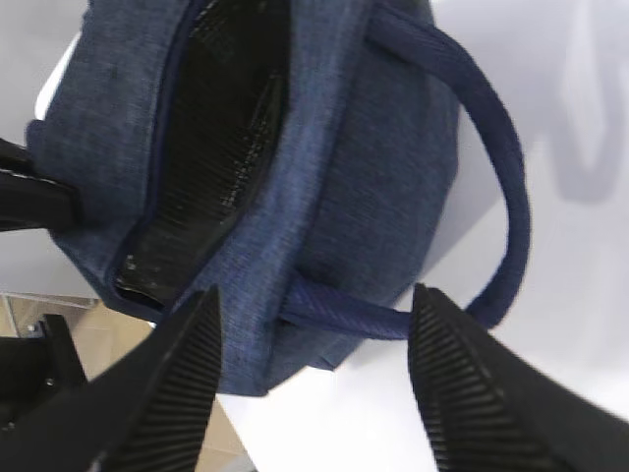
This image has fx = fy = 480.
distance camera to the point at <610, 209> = 0.292 m
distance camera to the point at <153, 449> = 0.076 m
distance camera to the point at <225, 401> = 0.367 m
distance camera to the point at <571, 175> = 0.307 m
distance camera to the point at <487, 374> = 0.080 m
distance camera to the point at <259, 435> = 0.350 m
